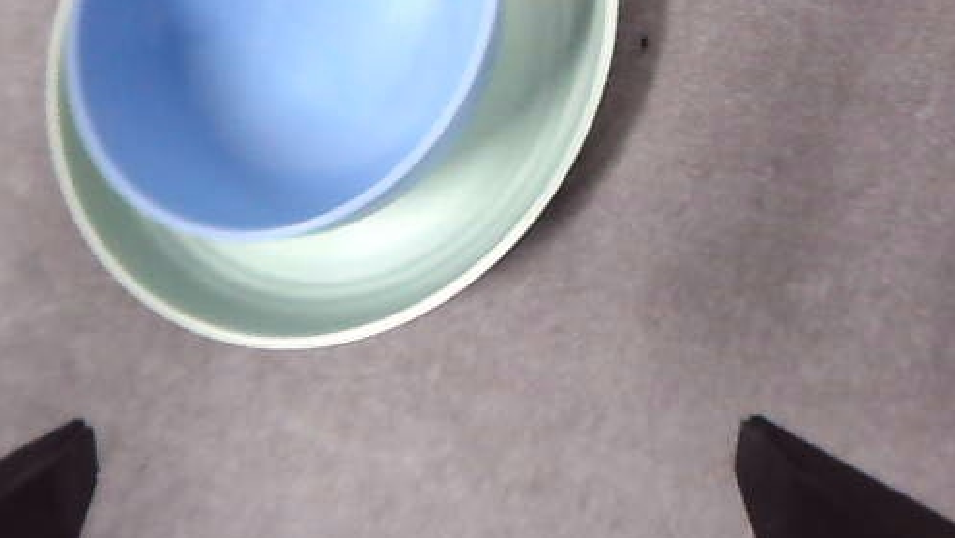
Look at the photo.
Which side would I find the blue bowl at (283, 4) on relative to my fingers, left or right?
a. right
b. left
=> b
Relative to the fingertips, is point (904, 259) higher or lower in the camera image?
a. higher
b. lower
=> a
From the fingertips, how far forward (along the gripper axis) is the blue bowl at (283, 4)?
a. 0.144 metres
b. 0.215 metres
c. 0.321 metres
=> b
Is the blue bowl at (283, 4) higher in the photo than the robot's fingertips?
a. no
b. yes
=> b
